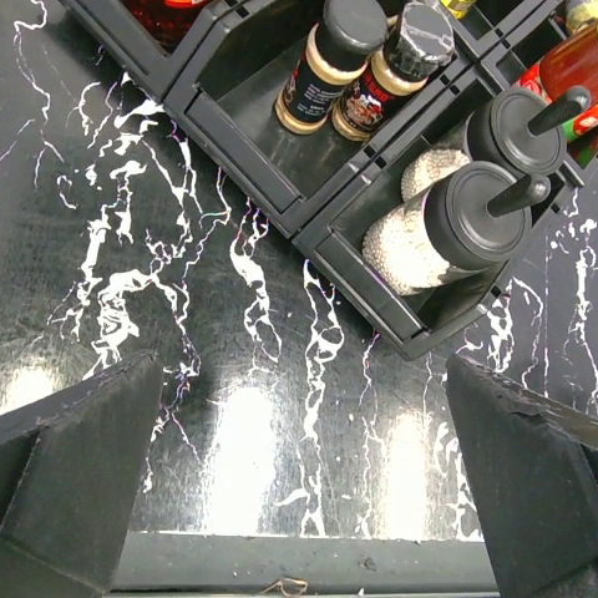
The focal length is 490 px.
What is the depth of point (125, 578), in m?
0.284
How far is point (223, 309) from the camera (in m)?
0.331
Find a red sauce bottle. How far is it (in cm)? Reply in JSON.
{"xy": [166, 19], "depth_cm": 31.9}
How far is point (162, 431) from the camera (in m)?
0.304
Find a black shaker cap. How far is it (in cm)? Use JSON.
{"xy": [351, 31], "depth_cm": 27.4}
